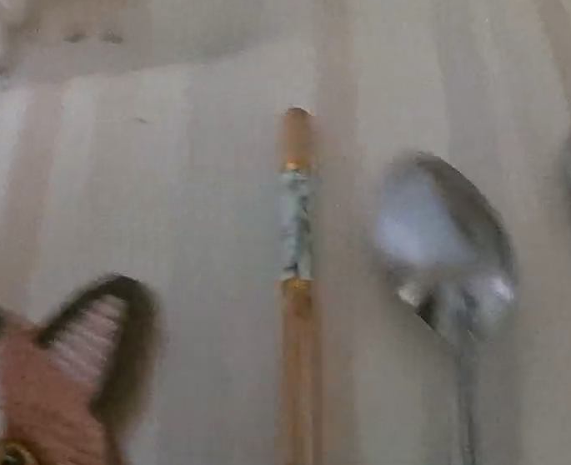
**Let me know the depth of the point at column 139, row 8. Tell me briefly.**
I'd estimate 16.4 centimetres.

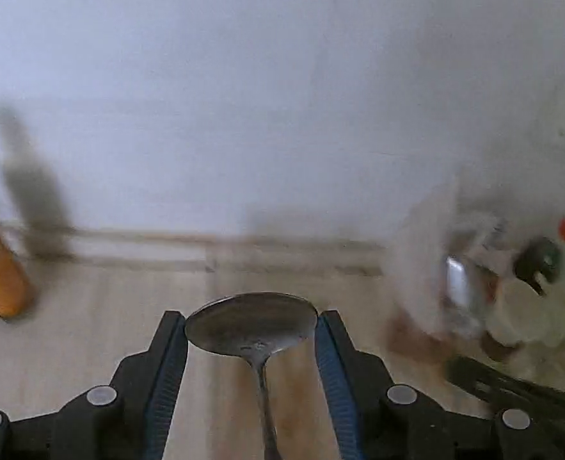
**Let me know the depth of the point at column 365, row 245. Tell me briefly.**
I'd estimate 51.5 centimetres.

